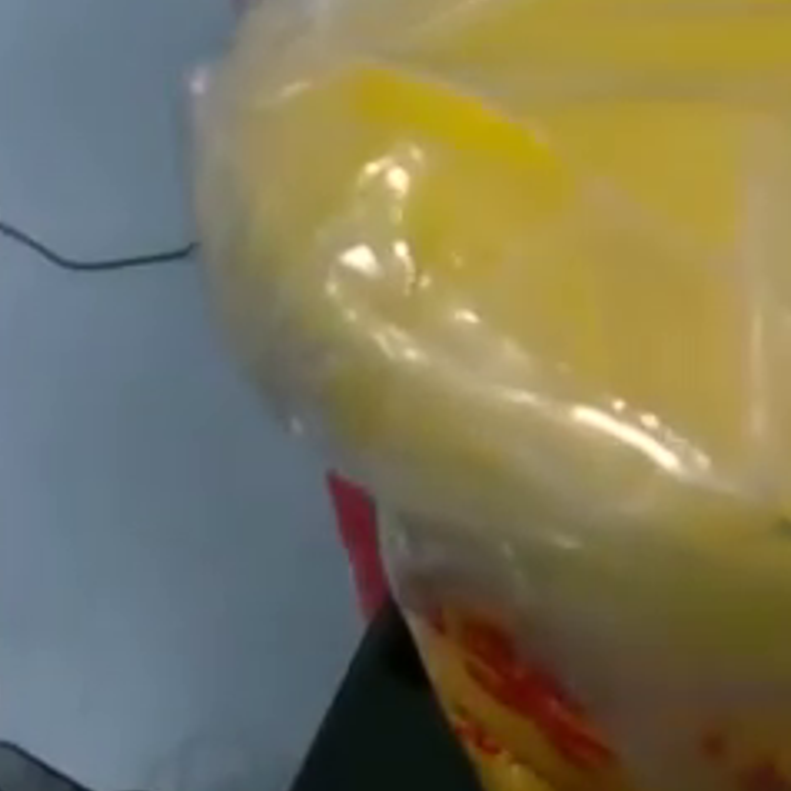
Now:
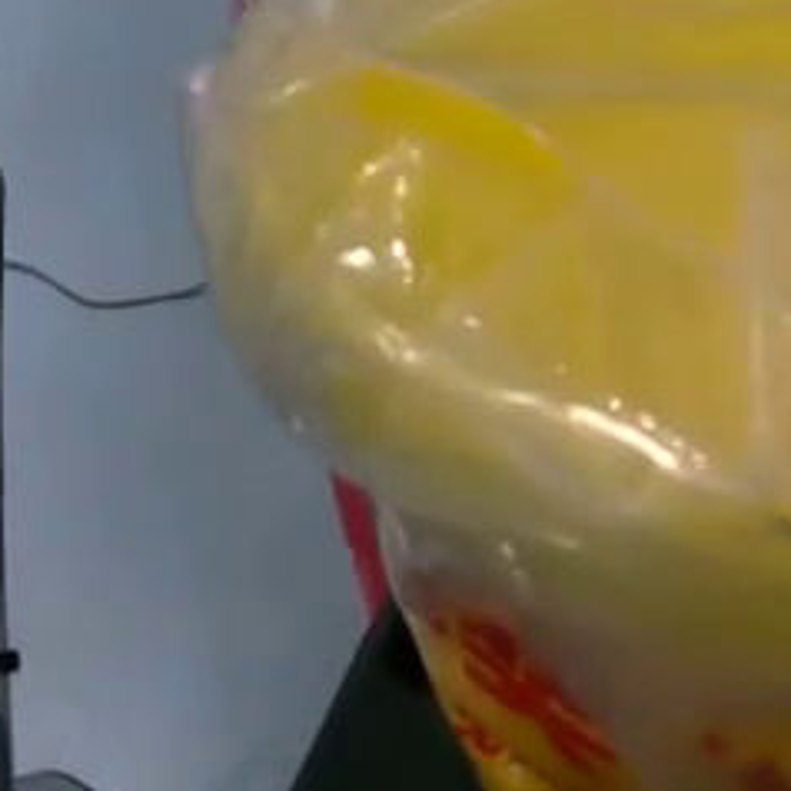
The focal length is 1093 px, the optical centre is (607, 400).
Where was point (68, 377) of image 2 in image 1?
[47, 343]
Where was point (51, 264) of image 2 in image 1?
[31, 225]
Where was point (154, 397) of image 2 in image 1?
[138, 364]
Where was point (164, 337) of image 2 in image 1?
[151, 304]
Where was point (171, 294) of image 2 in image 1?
[159, 259]
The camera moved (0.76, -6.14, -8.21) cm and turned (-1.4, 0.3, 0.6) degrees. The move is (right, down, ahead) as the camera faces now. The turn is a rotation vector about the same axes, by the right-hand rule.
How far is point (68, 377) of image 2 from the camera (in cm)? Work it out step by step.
Same point in image 1: (47, 343)
Lens distortion: small
With the camera's turn undone = (47, 343) rotated by (1.4, -0.3, -0.6) degrees = (38, 322)
Shift in y = 322 - 377 = -55 px
Pixels from centre = 322 - 400 = -78 px
Depth = (focal length * move down - pixels from centre * move ahead) / shift = (1093 * (-6.14) - (-78) * (-8.21)) / (-55) = (-6711.02 - 640.38) / (-55) = -7351.4 / (-55) = 133.7 cm
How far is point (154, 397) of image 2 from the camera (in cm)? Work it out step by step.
Same point in image 1: (138, 364)
Lens distortion: small
With the camera's turn undone = (138, 364) rotated by (1.4, -0.3, -0.6) degrees = (130, 342)
Shift in y = 342 - 397 = -55 px
Pixels from centre = 342 - 400 = -58 px
Depth = (focal length * move down - pixels from centre * move ahead) / shift = (1093 * (-6.14) - (-58) * (-8.21)) / (-55) = (-6711.02 - 476.18) / (-55) = -7187.2 / (-55) = 130.7 cm
